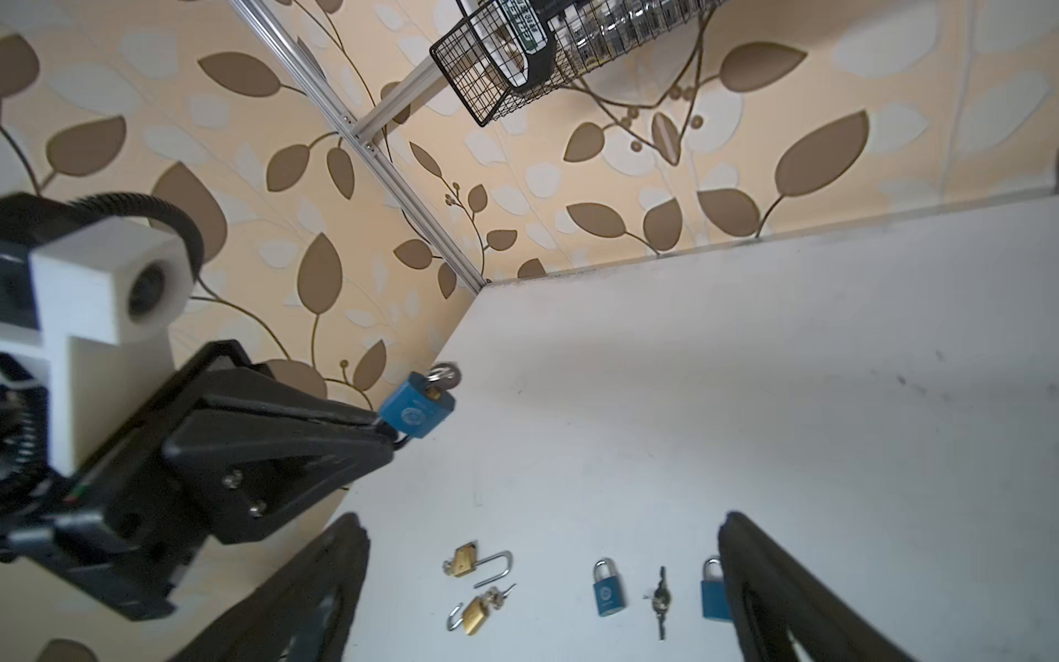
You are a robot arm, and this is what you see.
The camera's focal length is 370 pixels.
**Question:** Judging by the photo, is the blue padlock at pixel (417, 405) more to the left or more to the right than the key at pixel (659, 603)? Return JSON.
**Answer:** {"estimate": "left"}

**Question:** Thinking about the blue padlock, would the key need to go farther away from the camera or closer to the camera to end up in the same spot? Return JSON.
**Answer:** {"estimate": "closer"}

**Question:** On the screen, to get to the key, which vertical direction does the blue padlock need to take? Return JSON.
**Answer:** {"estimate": "down"}

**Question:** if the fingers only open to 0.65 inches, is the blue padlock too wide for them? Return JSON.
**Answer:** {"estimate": true}

